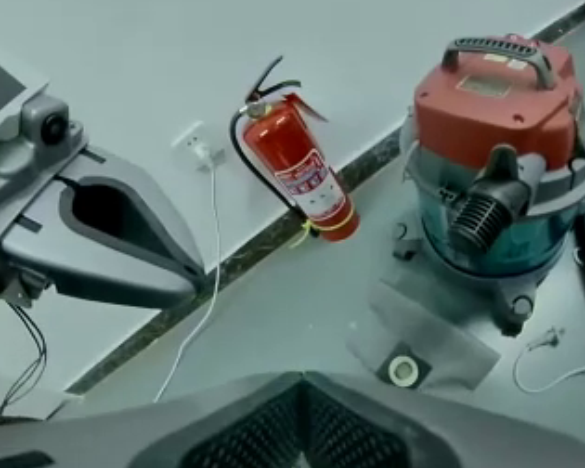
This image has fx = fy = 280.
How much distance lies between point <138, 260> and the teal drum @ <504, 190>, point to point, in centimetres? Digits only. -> 32.4
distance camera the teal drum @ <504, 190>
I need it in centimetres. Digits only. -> 24.7
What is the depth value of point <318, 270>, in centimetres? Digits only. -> 78.1
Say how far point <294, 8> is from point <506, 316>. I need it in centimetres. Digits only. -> 75.6
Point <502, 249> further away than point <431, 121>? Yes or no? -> yes
